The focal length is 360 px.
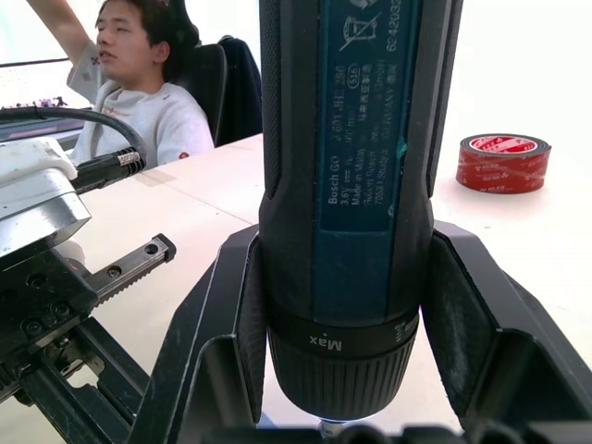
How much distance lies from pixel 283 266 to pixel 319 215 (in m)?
0.01

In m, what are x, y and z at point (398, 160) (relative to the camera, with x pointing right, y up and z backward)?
(0.018, 0.010, -0.063)

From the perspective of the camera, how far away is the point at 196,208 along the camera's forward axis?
47.6 centimetres

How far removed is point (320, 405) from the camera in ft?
0.29

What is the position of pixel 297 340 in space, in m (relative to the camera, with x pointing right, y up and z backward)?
(0.000, -0.027, -0.080)

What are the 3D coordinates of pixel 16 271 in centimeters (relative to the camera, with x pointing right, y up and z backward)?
(-9.3, -1.7, -11.9)

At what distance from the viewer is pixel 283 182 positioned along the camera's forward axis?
0.223ft

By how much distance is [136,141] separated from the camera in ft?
0.55

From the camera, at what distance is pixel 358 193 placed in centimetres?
6.4

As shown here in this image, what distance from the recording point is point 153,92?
90.6 centimetres

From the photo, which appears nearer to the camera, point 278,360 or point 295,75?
point 295,75

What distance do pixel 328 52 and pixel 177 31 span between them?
97.8cm

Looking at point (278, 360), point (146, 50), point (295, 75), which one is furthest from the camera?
point (146, 50)

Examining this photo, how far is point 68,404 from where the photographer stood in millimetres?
116

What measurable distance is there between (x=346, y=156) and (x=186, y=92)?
0.95 meters

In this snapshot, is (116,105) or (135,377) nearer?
(135,377)

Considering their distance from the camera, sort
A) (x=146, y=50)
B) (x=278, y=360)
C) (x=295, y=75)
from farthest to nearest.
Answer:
(x=146, y=50) > (x=278, y=360) > (x=295, y=75)

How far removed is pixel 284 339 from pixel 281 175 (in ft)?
0.12

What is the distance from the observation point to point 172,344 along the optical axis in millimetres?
59

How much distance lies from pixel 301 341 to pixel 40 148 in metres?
0.09

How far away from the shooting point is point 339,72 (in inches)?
2.29

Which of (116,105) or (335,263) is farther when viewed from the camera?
(116,105)

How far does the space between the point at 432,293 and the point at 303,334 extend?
0.094ft
